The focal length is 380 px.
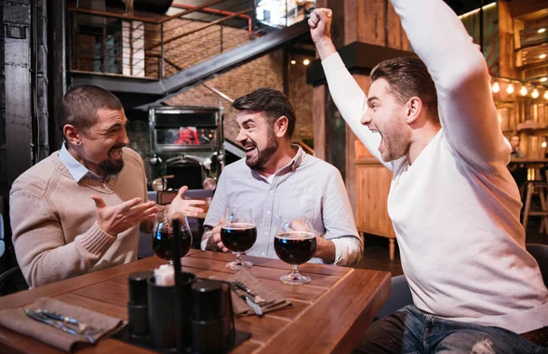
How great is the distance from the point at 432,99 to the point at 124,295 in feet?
3.82

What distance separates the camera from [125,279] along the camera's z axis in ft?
3.79

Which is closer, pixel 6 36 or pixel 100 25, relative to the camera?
pixel 6 36

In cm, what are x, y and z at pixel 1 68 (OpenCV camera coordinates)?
(-217, -87, 298)

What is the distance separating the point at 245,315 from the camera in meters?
0.86

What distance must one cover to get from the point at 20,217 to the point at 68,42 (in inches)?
244

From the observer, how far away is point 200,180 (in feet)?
27.3

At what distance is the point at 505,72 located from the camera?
26.8 ft

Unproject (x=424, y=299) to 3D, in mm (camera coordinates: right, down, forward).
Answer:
(496, 404, 1239)

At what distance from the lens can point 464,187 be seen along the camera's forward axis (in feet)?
3.76

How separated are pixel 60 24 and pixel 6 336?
494 cm

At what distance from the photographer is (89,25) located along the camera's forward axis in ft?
29.9

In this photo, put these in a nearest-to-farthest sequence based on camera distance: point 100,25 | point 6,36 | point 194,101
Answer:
point 6,36
point 100,25
point 194,101

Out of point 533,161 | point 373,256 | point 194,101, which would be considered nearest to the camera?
point 373,256

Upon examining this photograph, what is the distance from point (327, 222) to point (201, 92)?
963cm

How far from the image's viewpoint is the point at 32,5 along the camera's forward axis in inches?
130

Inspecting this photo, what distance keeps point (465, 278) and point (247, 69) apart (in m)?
11.2

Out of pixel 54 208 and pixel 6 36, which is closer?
pixel 54 208

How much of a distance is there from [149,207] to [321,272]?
0.67 meters

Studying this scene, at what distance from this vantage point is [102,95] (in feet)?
5.61

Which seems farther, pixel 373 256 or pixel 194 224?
pixel 373 256

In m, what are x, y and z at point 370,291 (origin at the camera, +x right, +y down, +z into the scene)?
(0.27, 0.32, 1.05)

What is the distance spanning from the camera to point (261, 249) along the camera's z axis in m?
1.80
